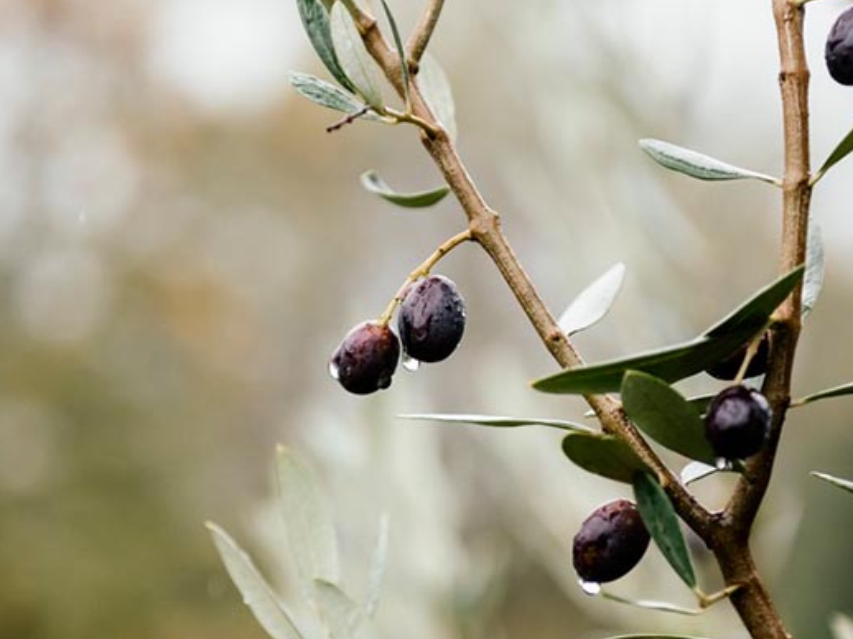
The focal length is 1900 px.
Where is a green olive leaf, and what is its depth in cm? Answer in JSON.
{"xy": [680, 353], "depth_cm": 39.0}
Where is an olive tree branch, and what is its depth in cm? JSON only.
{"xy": [516, 272], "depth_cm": 40.2}
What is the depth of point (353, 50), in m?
0.419
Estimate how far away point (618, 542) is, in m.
0.424
